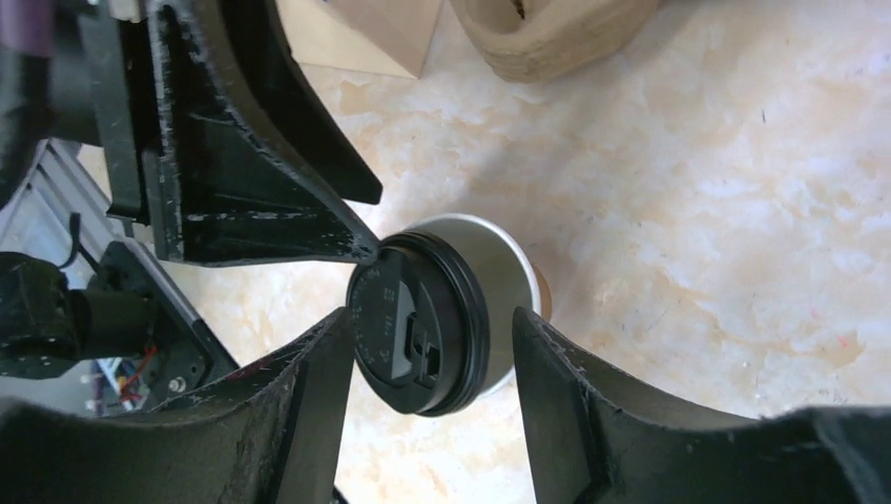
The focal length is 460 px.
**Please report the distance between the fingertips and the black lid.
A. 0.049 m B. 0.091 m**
A.

